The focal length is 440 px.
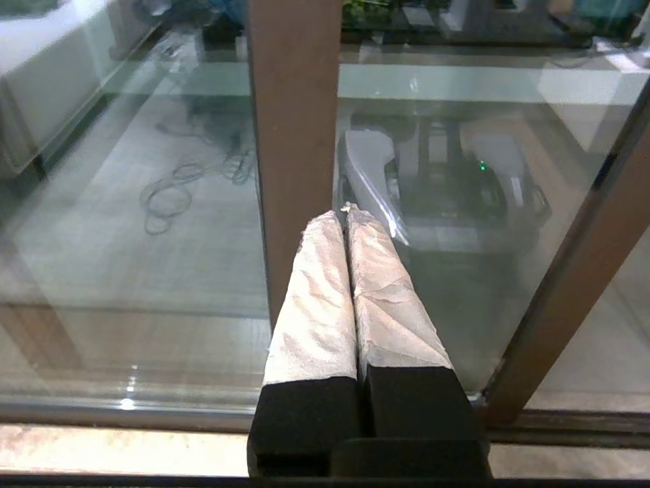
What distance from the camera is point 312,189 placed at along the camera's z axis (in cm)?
45.7

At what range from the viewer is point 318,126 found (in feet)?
1.317

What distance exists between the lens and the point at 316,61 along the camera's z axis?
35.6 centimetres

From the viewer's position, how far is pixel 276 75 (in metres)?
0.363

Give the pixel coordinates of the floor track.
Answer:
(71, 407)

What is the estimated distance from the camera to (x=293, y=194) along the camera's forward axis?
46.0cm

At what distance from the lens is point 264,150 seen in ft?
1.371

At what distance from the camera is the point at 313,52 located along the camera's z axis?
1.150ft

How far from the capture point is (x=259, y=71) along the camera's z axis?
35.9 cm
